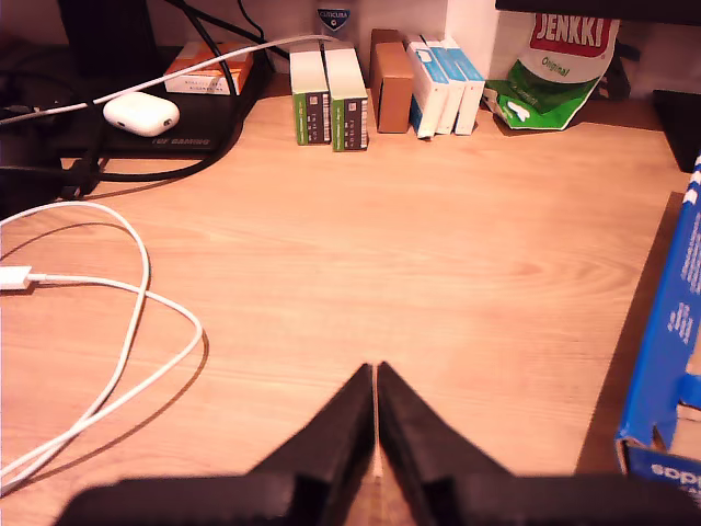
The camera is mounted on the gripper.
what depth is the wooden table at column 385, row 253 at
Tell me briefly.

Maybe 340 mm.

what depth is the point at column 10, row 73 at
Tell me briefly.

Maybe 493 mm.

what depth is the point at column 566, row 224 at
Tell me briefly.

Maybe 372 mm.

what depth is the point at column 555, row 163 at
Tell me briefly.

Maybe 442 mm.

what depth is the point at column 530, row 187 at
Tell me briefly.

Maybe 411 mm.

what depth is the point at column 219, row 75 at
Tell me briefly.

Maybe 481 mm.

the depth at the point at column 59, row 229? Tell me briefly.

Close to 353 mm.

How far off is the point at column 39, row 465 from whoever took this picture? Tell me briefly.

Roughly 221 mm from the viewpoint.

